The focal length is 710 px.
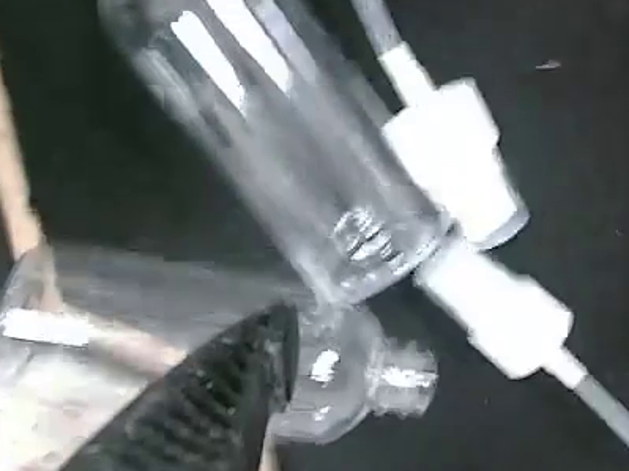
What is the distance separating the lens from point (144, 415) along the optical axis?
0.102 meters

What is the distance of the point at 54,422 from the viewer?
203mm

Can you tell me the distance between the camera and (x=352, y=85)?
0.189 m

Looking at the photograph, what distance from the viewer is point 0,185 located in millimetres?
198

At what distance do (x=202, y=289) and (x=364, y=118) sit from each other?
0.065m

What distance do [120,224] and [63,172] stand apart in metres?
0.020

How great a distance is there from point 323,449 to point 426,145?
4.07 inches

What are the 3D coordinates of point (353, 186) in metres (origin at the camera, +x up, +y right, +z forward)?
(0.013, 0.010, 0.189)

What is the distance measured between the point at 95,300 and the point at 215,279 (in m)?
0.032

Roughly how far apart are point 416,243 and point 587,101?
2.44 inches

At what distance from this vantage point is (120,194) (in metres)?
0.200

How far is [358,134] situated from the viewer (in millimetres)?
188

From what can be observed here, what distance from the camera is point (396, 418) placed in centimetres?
22.5

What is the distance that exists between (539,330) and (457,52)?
80 millimetres

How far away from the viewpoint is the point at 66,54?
18.8 centimetres

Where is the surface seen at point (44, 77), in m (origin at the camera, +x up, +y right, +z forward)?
(0.041, -0.069, 0.190)

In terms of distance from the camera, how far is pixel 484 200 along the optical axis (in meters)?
0.194

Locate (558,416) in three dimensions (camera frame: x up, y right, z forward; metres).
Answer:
(-0.058, 0.078, 0.226)
